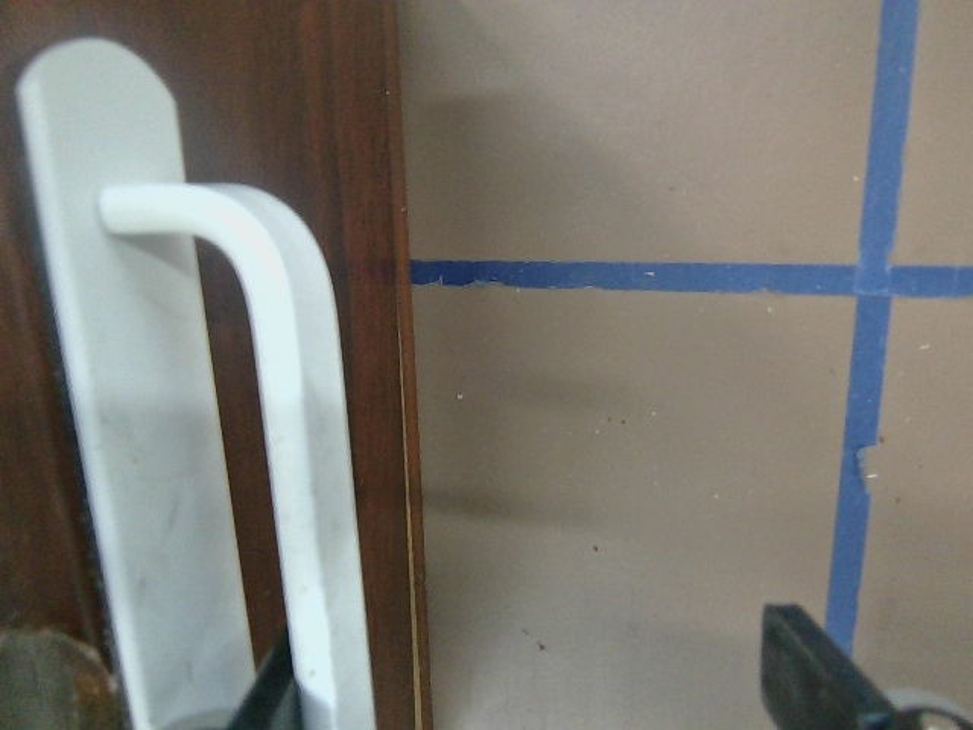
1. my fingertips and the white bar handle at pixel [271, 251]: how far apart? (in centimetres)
10.4 centimetres
